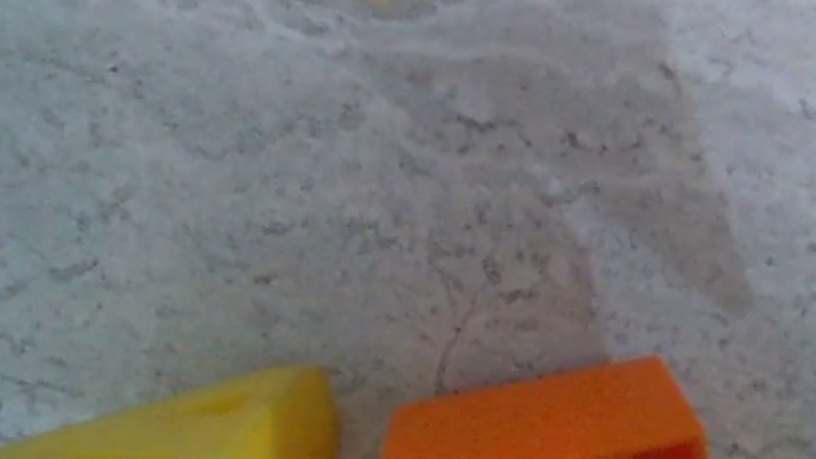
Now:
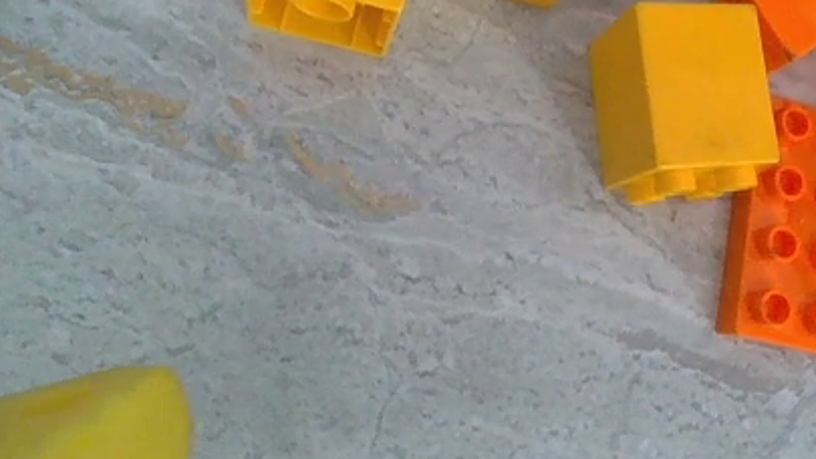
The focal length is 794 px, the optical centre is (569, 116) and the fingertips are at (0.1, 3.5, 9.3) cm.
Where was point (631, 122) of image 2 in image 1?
out of view
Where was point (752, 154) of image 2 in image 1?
out of view
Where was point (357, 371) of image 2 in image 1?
[392, 294]
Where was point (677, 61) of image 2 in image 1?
out of view
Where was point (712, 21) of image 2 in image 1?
out of view
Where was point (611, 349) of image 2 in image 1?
out of view
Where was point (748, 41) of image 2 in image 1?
out of view
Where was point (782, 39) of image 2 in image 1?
out of view
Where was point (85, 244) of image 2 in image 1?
out of view
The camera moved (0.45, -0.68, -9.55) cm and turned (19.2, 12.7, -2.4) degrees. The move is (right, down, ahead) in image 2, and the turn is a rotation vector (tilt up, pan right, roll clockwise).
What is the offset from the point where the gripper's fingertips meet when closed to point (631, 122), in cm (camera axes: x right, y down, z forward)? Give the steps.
Match in image 1: out of view, so can't triangulate
Depth by eye ≈ 18.2 cm
Right of the camera = (x − centre x) × depth ÷ focal length = (631 − 569) × 18.2 ÷ 794 = 1.4 cm
Down from the camera = (y − centre y) × depth ÷ focal length = (122 − 116) × 18.2 ÷ 794 = 0.1 cm
Offset = (right, down, depth) − fingertips = (1.4, 0.1, 18.2) − (0.1, 3.5, 9.3) = (1.3, -3.4, 8.9) cm
Between the fingers? no
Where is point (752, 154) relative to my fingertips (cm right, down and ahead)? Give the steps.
Match in image 1: out of view, so can't triangulate
Depth by eye ≈ 17.9 cm
Right of the camera = (x − centre x) × depth ÷ focal length = (752 − 569) × 17.9 ÷ 794 = 4.1 cm
Down from the camera = (y − centre y) × depth ÷ focal length = (154 − 116) × 17.9 ÷ 794 = 0.9 cm
Offset = (right, down, depth) − fingertips = (4.1, 0.9, 17.9) − (0.1, 3.5, 9.3) = (4.0, -2.6, 8.6) cm
Between the fingers? no
